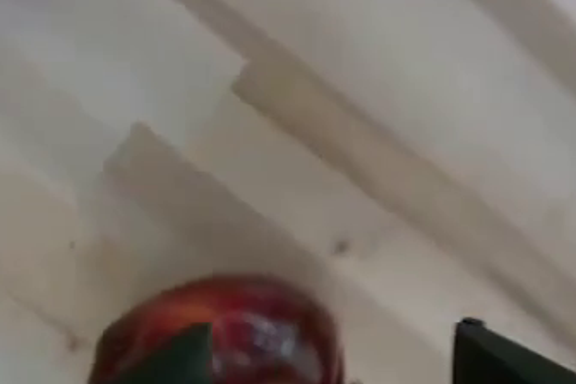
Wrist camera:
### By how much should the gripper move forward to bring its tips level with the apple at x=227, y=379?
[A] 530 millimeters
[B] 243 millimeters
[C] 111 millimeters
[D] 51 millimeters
[D] 51 millimeters

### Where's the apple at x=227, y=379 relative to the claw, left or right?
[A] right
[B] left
[B] left

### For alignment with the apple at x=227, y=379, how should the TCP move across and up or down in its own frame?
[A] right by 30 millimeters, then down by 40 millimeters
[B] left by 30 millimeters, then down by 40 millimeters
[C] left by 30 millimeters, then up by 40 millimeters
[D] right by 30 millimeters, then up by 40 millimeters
[B] left by 30 millimeters, then down by 40 millimeters

